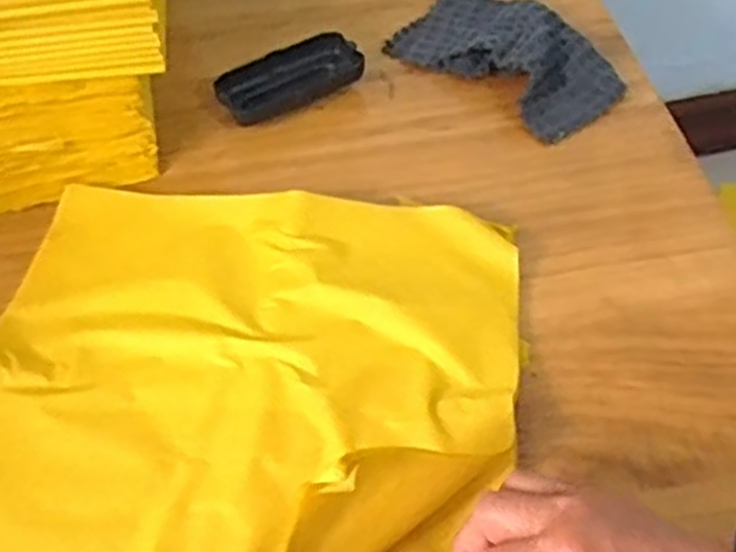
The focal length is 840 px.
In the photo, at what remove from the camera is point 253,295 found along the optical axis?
51.6 centimetres

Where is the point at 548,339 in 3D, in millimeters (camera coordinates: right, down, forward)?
(107, 38, 499)

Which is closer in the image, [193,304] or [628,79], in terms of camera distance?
[193,304]

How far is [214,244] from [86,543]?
19.9 cm

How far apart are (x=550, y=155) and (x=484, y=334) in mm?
172

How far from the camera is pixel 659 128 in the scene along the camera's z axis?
607 millimetres

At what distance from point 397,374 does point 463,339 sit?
4.4cm

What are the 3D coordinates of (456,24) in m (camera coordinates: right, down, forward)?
(0.071, -0.201, 0.670)

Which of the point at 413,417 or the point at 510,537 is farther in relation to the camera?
the point at 413,417

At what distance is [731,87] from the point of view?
3.776 ft

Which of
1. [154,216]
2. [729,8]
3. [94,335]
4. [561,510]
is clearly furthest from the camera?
[729,8]

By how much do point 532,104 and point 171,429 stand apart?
1.135ft

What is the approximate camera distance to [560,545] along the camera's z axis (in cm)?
34.6

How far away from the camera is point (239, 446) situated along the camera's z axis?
0.46m

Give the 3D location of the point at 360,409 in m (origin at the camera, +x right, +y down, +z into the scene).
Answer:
(-0.004, 0.074, 0.464)

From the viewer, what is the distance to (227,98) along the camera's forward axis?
0.63 meters

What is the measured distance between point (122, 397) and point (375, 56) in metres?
0.34

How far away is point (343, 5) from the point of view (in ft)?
2.35

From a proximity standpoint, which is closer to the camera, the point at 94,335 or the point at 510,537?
the point at 510,537

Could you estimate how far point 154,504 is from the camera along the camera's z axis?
439 millimetres

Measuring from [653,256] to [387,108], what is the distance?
226 mm

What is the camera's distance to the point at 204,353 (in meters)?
0.49

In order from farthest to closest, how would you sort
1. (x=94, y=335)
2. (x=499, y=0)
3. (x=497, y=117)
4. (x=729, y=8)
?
1. (x=729, y=8)
2. (x=499, y=0)
3. (x=497, y=117)
4. (x=94, y=335)
